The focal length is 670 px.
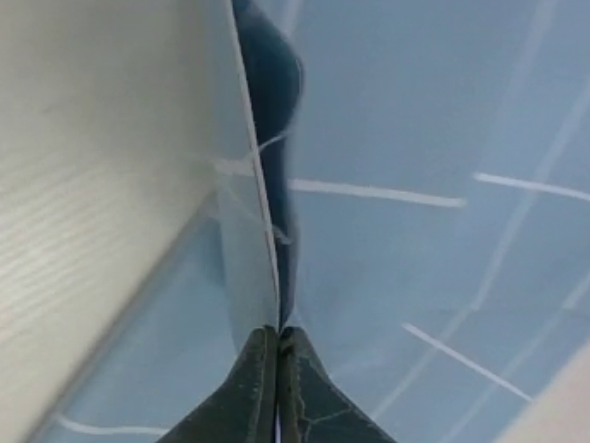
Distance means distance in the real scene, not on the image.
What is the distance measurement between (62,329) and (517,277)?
0.219 meters

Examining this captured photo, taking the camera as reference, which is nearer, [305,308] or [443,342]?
[305,308]

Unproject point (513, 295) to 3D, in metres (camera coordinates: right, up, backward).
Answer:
(0.109, -0.037, -0.332)

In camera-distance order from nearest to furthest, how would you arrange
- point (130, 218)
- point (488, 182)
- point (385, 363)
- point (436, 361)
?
point (130, 218) < point (488, 182) < point (385, 363) < point (436, 361)

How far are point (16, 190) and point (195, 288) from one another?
6.8 cm

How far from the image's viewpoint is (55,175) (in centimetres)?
17.0

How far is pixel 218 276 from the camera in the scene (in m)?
0.218

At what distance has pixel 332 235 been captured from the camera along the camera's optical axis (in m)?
0.240

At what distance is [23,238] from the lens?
174 mm

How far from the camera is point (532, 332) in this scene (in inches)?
14.36

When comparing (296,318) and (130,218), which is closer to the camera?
(130,218)

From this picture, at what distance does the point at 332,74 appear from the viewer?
0.673 ft

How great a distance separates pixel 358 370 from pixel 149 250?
0.132 m

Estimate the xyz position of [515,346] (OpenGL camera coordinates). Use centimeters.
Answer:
(12.1, -6.9, -36.2)

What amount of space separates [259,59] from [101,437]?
0.138m

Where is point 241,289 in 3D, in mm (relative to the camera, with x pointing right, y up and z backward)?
(-17, -22, -215)

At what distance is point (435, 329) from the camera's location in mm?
309

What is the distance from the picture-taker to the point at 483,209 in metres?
0.281

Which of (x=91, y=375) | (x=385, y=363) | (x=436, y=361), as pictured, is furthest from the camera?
(x=436, y=361)

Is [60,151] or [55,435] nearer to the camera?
[60,151]

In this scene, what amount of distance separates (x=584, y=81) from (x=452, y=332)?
0.126 meters

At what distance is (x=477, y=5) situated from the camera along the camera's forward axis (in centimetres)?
22.4

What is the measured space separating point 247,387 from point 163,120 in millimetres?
96
